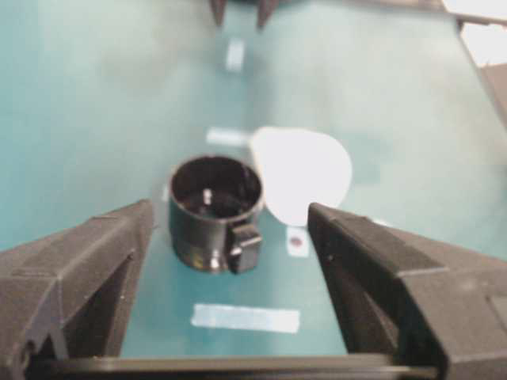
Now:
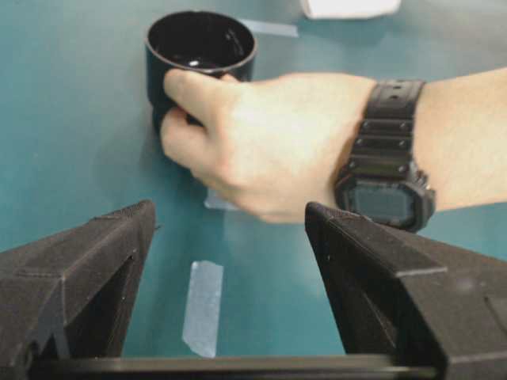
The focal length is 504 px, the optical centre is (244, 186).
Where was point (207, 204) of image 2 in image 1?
[193, 322]
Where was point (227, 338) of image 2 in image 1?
out of view
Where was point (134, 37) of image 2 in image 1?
[130, 153]
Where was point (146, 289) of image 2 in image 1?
out of view
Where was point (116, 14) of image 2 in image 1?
[114, 130]
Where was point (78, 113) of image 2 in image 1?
hidden
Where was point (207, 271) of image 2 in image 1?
out of view
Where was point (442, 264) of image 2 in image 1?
on the gripper
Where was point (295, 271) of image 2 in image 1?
out of view
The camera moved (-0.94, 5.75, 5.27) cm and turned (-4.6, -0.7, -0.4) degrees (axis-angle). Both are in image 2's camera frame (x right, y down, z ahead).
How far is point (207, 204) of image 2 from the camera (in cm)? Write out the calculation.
Same point in image 1: (193, 322)
Lens distortion: small
Without the rotation = (193, 322) rotated by (4.6, 0.7, 0.4) degrees = (199, 279)
Shift in y = 279 - 204 = 75 px
Pixels from centre = 279 - 186 = 93 px
Depth = (focal length * move down - pixels from centre * move ahead) / shift = (504 * 5.75 - 93 * 5.27) / 75 = (2898 - 490.11) / 75 = 2407.89 / 75 = 32.1 cm
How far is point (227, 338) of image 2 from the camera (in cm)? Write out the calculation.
Same point in image 1: out of view, so can't triangulate
Depth by eye: about 26.4 cm
